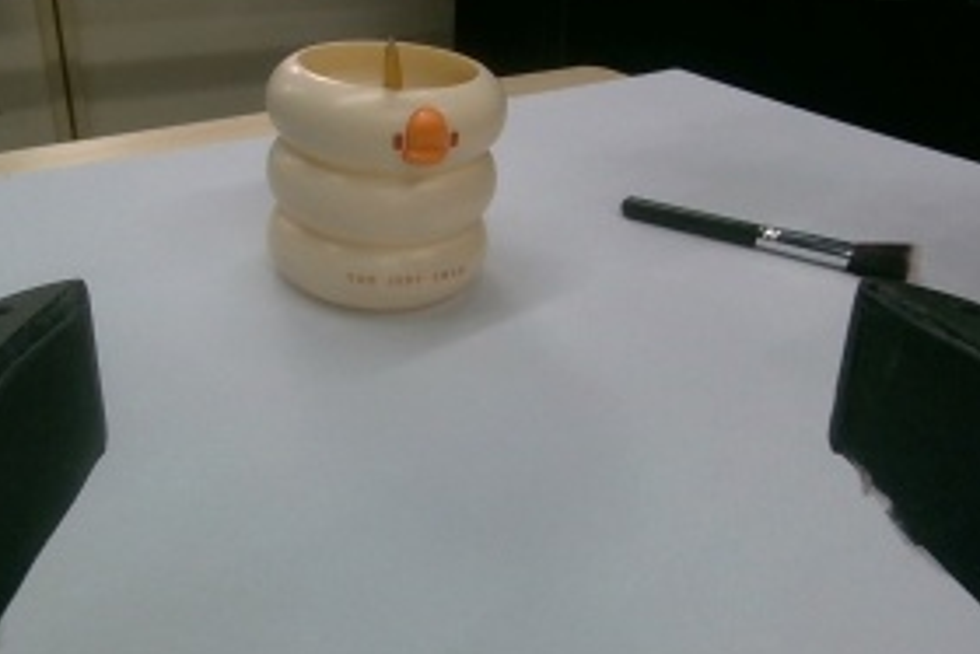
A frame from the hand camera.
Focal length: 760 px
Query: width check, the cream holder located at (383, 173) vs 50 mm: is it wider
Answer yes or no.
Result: yes
